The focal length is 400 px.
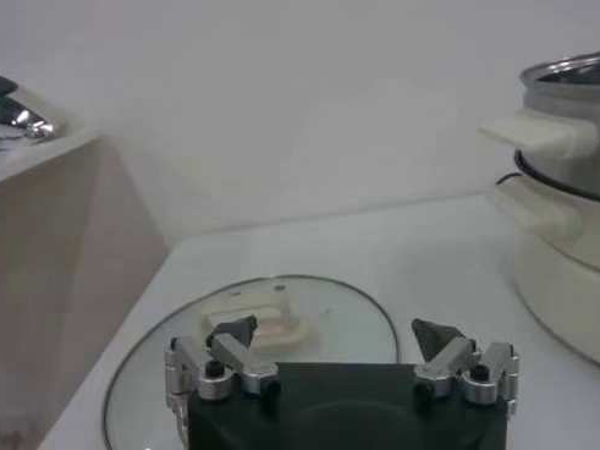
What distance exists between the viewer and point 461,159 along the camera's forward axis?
63.5cm

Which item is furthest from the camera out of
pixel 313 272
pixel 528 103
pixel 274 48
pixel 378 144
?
pixel 378 144

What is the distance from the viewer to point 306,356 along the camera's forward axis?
0.399 metres

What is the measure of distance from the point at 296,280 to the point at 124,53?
1.383 ft

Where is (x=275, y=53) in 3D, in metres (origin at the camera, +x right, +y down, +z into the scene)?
(-0.035, -0.251, 0.589)

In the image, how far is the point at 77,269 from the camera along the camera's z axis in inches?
30.46

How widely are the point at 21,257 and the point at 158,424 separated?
57.6 cm

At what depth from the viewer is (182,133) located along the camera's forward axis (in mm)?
652

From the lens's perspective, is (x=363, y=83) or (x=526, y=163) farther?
(x=363, y=83)

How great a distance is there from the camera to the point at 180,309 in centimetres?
51.5

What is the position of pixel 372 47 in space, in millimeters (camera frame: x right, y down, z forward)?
(105, -256, 575)

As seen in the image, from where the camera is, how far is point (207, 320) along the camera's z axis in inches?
15.63

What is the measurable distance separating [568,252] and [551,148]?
0.323 feet

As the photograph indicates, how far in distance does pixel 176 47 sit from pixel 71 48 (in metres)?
0.157

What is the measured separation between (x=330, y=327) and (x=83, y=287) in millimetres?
574

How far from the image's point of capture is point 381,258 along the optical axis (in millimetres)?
537

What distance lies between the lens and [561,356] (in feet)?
1.106

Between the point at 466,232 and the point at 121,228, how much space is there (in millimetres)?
580

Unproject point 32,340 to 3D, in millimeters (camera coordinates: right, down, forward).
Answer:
(-552, 238, 851)

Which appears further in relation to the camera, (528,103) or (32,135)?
(32,135)

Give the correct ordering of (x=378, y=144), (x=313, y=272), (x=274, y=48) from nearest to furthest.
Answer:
(x=313, y=272) → (x=274, y=48) → (x=378, y=144)

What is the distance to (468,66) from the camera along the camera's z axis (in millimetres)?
574

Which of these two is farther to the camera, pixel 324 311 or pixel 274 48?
pixel 274 48
